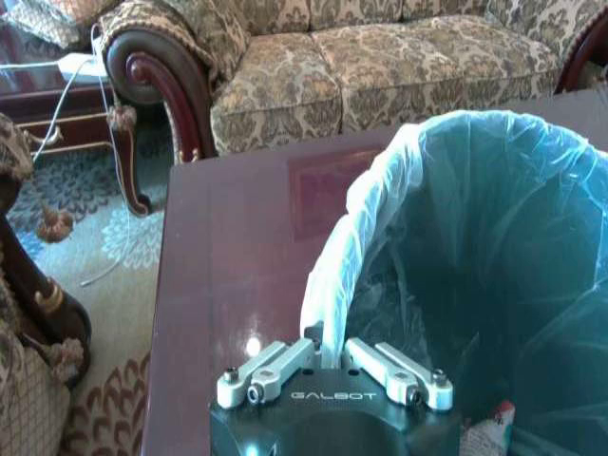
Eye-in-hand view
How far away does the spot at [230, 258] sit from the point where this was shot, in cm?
Estimated at 63.9 cm.
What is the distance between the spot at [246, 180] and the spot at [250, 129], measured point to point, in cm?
Looks like 47.1 cm.
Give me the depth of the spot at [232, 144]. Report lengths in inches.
48.1 in or so.
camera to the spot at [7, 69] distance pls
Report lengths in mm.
1208 mm or so.
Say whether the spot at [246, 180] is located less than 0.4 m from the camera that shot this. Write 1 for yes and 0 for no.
0
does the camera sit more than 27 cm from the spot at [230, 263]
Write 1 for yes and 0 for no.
1
